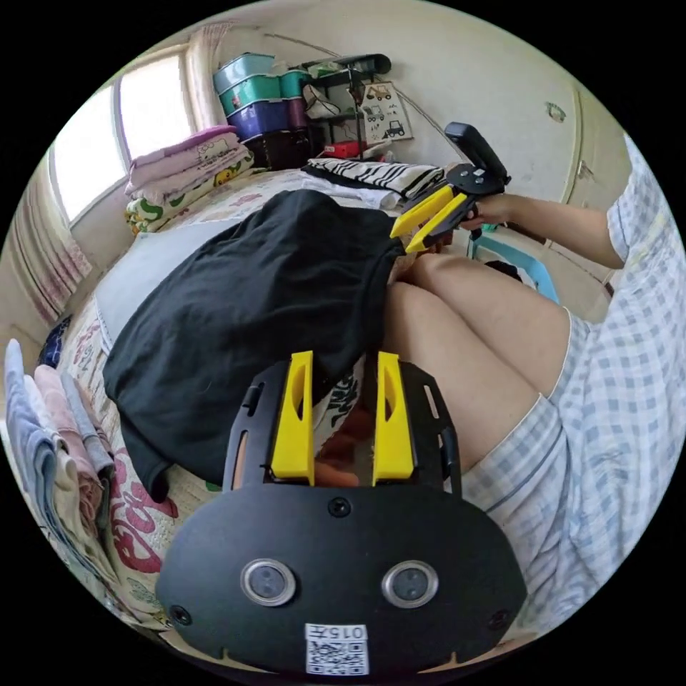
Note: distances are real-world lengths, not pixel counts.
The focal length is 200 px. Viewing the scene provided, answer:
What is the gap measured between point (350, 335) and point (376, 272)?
10.6 centimetres

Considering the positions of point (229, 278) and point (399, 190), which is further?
point (399, 190)

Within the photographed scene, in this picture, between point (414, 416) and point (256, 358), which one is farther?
point (256, 358)

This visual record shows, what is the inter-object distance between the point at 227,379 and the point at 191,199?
1.417 metres

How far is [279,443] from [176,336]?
24.0cm

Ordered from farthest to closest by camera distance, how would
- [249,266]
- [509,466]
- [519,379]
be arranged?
[249,266], [519,379], [509,466]

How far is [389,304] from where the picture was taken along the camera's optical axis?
0.896ft

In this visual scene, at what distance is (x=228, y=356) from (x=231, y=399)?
4.7 centimetres

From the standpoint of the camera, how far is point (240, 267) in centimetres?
27.4

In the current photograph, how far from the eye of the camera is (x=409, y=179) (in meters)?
0.419

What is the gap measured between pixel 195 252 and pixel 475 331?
1.760 ft

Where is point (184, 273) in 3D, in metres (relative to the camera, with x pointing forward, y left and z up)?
(0.299, 0.313, 0.149)

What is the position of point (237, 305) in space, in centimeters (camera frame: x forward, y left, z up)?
(22.4, 13.2, 5.5)

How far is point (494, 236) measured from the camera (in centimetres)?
127.0

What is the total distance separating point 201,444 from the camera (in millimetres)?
144

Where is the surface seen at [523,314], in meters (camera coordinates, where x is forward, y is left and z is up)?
(0.199, -0.234, 0.046)

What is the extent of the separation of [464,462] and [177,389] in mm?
299

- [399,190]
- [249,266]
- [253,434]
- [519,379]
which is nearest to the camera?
[253,434]

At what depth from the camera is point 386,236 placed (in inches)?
12.29

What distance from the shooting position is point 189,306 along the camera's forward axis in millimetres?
231

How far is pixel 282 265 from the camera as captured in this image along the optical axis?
24.2 cm

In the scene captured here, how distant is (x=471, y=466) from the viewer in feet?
0.483

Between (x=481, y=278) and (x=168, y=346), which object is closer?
(x=168, y=346)
